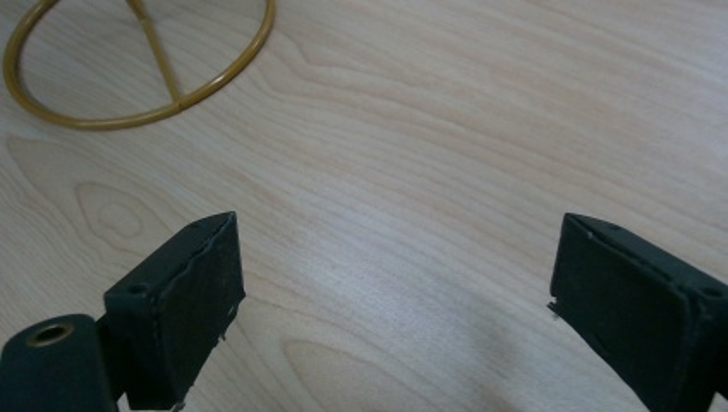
Of the stand @ (x=136, y=72) and the spot at (x=378, y=327), the lower depth value goes to the spot at (x=378, y=327).
Judging by eye, the spot at (x=430, y=318) is 13.4 cm from the camera.
The straight-line distance between the stand @ (x=136, y=72) and the spot at (x=430, y=318) is 20.1 cm.
